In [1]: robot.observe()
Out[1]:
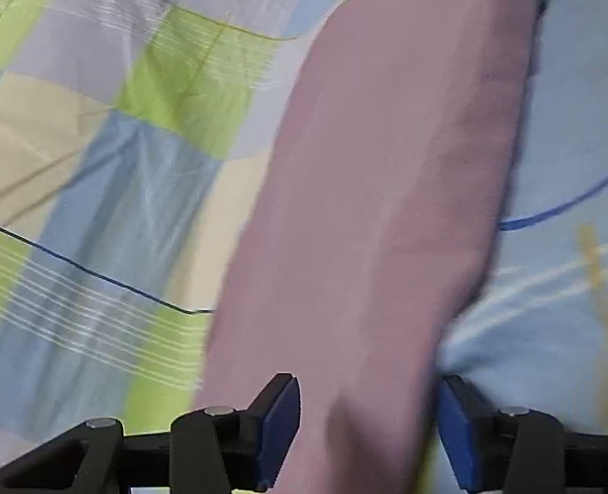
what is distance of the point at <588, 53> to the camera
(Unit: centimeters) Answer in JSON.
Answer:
{"result_cm": 14.7}
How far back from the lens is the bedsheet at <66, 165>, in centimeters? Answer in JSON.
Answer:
{"result_cm": 52.0}
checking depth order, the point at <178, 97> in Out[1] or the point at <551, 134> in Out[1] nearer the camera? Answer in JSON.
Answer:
{"result": "point at <551, 134> in Out[1]"}
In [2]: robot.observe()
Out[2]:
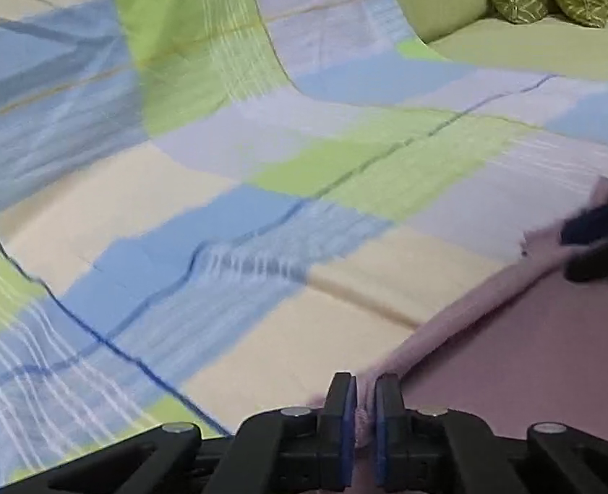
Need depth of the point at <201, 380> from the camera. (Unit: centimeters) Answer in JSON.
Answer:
{"result_cm": 23.0}
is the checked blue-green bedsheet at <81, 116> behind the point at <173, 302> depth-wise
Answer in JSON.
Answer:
{"result": true}
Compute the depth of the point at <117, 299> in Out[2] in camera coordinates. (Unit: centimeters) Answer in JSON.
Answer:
{"result_cm": 30.2}
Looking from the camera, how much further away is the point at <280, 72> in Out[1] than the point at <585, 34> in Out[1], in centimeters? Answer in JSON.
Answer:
{"result_cm": 42.8}
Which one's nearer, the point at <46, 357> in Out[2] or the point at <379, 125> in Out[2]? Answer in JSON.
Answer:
{"result": "point at <46, 357> in Out[2]"}
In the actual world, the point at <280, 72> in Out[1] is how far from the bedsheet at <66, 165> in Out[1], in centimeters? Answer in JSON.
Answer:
{"result_cm": 25.2}
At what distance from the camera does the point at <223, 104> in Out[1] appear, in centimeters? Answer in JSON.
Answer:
{"result_cm": 61.0}
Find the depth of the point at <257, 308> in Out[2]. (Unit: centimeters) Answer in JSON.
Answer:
{"result_cm": 26.6}
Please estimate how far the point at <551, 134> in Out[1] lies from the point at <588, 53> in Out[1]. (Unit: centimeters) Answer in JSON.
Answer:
{"result_cm": 3.1}
